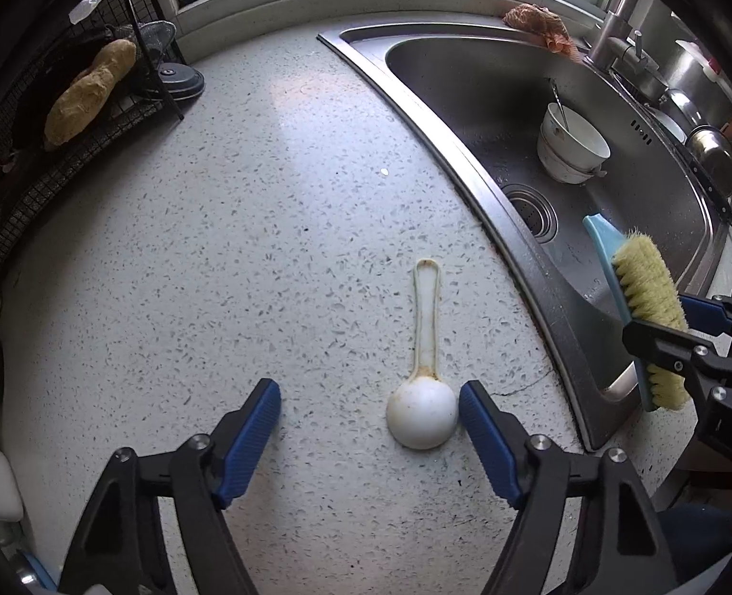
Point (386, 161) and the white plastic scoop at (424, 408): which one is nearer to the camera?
Going with the white plastic scoop at (424, 408).
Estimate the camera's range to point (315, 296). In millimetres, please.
That's 130 mm.
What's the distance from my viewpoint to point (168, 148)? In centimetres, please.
Close to 16.6 cm.
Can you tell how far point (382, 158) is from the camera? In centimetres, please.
Estimated at 15.4 cm.
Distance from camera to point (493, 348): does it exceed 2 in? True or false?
true
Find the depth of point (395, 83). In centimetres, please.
About 17.4 cm from the camera.
